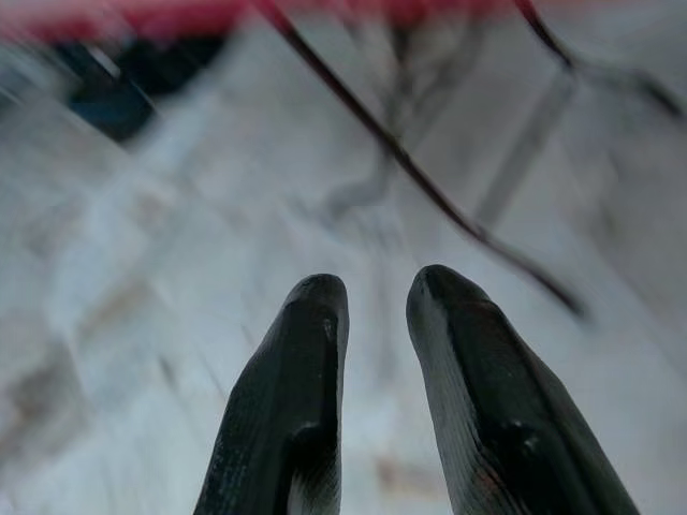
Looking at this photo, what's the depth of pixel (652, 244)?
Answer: approximately 81.7 centimeters
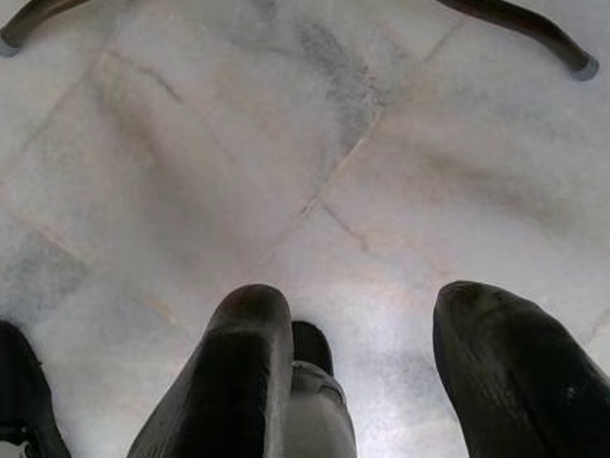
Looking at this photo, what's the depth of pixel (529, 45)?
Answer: approximately 66.4 centimeters
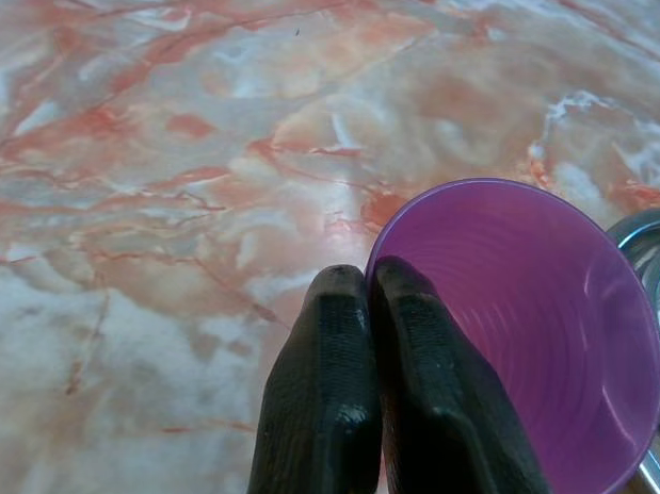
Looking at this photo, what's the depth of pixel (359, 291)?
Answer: approximately 7.9 centimeters
